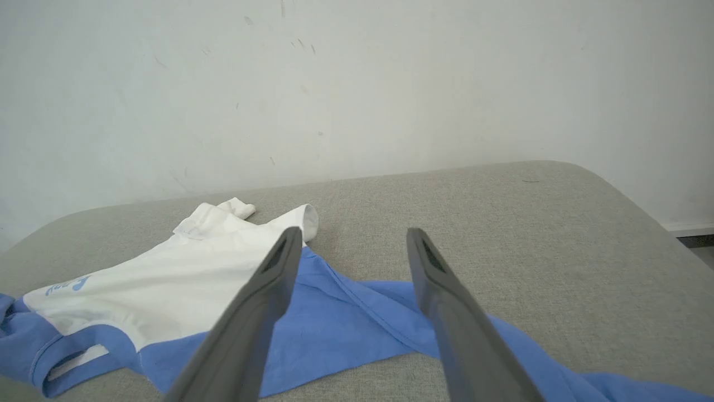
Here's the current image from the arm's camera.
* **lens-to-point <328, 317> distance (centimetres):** 23
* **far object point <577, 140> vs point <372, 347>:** point <577, 140>
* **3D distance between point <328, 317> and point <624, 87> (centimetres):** 61
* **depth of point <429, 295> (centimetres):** 8
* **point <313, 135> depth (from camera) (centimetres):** 57
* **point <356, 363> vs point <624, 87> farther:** point <624, 87>
